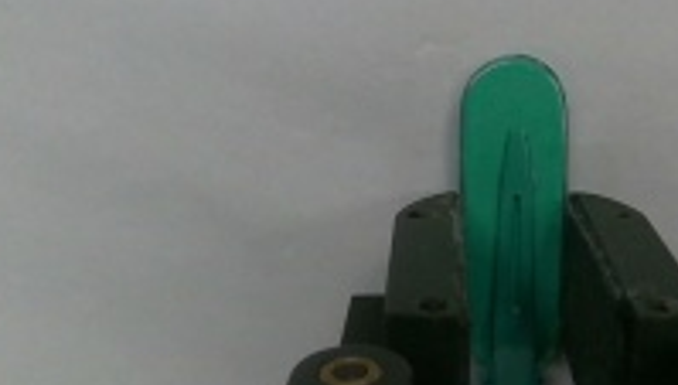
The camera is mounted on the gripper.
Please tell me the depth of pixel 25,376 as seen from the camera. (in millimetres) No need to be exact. 121 millimetres
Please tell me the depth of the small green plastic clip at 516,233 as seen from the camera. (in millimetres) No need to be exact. 87 millimetres
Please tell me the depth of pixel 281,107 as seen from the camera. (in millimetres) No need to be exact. 110 millimetres
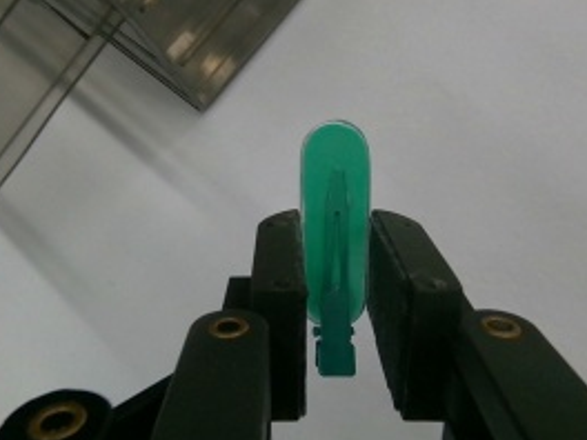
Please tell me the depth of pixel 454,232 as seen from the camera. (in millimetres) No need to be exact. 191 millimetres
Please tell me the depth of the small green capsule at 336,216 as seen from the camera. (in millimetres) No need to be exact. 92 millimetres
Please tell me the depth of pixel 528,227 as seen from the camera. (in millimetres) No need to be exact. 186 millimetres
